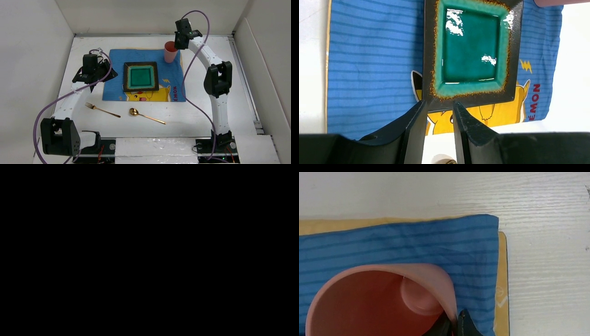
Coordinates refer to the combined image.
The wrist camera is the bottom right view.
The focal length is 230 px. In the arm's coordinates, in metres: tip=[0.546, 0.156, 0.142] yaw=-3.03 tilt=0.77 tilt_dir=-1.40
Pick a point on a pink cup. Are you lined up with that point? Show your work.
Pink cup: pixel (375, 311)
Where the gripper would land if it went straight down: (465, 292)
Gap right in the image ≈ -0.065 m
Gap up in the image ≈ -0.004 m
Image right, in the arm's axes = (cos(yaw), sin(yaw)) = (cos(-3.03), sin(-3.03)) = (-0.994, -0.111)
Image up, in the arm's axes = (-sin(yaw), cos(yaw)) = (0.111, -0.994)
Move = gap right × image right + gap up × image up = -0.065 × (-0.994, -0.111) + (-0.004) × (0.111, -0.994) = (0.064, 0.011) m
Goal = tip + move = (0.546, 0.156) + (0.064, 0.011) = (0.610, 0.167) m
Distance to move = √(0.064² + 0.011²) = 0.065 m
Lined up (within 0.02 m)? 0.065 ≥ 0.02, so no
